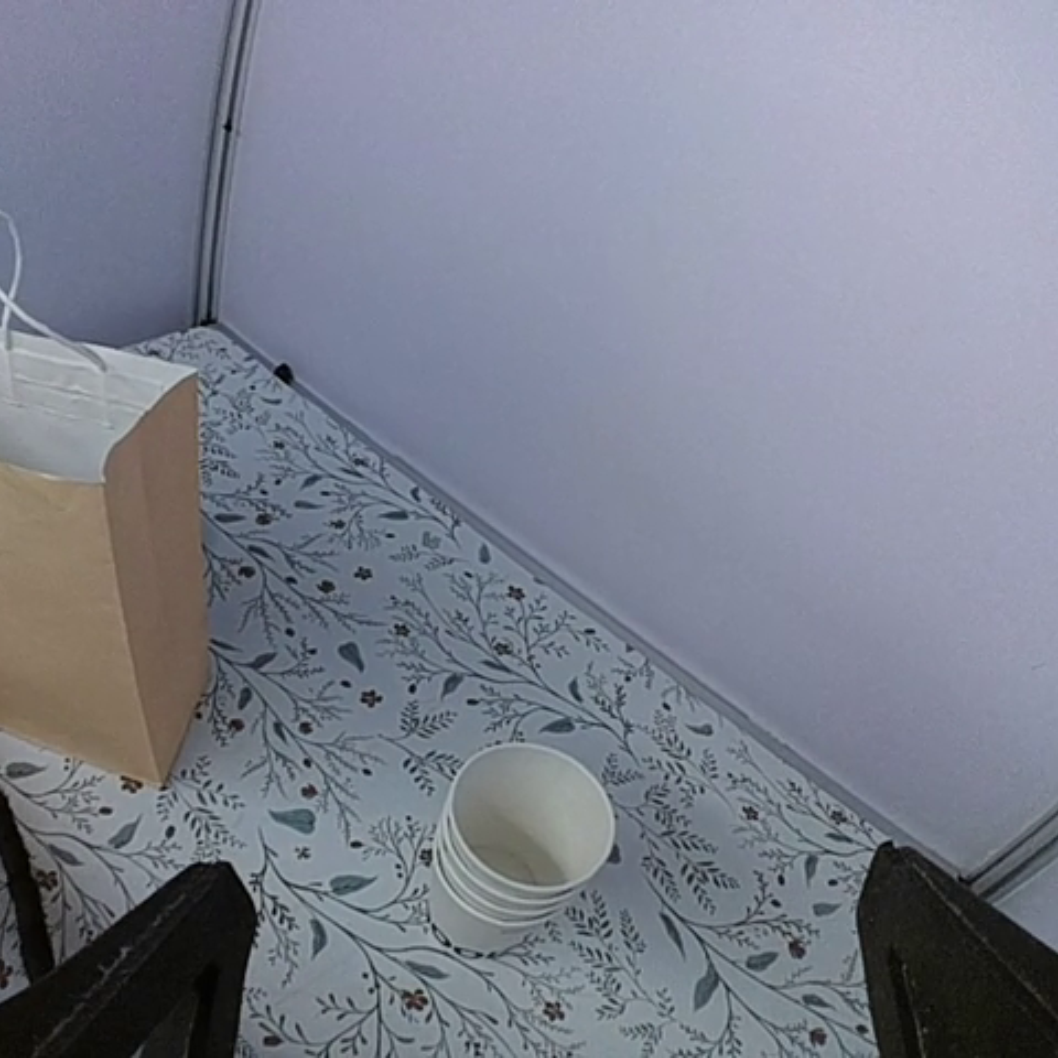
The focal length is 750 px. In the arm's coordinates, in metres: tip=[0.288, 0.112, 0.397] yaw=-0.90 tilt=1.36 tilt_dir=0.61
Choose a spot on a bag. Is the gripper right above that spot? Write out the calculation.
Bag: pixel (25, 508)
Going straight down, the gripper lands: below the picture
Offset right in the picture ≈ -0.218 m
Offset up in the picture ≈ 0.203 m
Picture right, in the arm's axes = (cos(yaw), sin(yaw)) = (cos(-0.90), sin(-0.90)) = (0.622, -0.783)
Picture up, in the arm's axes = (-sin(yaw), cos(yaw)) = (0.783, 0.622)
Move = offset right × picture right + offset up × picture up = -0.218 × (0.622, -0.783) + 0.203 × (0.783, 0.622) = (0.023, 0.297) m
Target = tip + move = (0.288, 0.112) + (0.023, 0.297) = (0.311, 0.409) m
Length of the move = √(0.023² + 0.297²) = 0.298 m
Lined up (within 0.02 m)? 0.298 ≥ 0.02, so no
